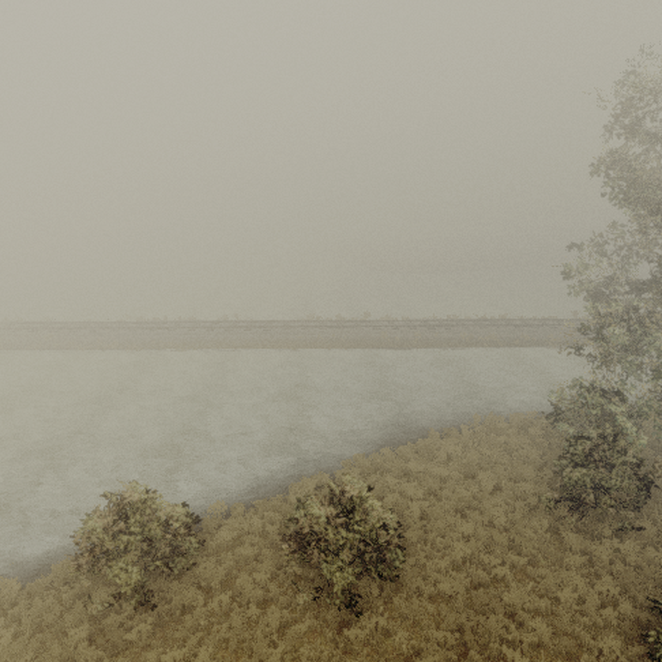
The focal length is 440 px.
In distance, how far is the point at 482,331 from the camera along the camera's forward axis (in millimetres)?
33814

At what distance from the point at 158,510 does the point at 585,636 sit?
37.2ft

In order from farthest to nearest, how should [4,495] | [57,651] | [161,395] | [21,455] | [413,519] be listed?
[161,395] → [21,455] → [4,495] → [413,519] → [57,651]

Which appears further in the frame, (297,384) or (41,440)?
(297,384)

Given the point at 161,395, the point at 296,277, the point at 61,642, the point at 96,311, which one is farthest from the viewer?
the point at 296,277

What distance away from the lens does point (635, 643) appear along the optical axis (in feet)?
33.7

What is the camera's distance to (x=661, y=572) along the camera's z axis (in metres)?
11.9

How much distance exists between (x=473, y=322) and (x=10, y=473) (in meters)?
31.3

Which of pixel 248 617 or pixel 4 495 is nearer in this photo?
pixel 248 617

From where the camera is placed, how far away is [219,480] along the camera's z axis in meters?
17.0

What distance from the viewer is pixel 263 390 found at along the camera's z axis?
990 inches

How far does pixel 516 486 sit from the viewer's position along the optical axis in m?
16.2

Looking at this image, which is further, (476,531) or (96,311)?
(96,311)

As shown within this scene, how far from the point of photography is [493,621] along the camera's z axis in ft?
34.6

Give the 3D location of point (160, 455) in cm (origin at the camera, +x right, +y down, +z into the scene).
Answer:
(-729, 534, 1870)

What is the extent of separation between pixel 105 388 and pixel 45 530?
11.9 m

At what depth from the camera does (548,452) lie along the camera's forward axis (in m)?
17.7
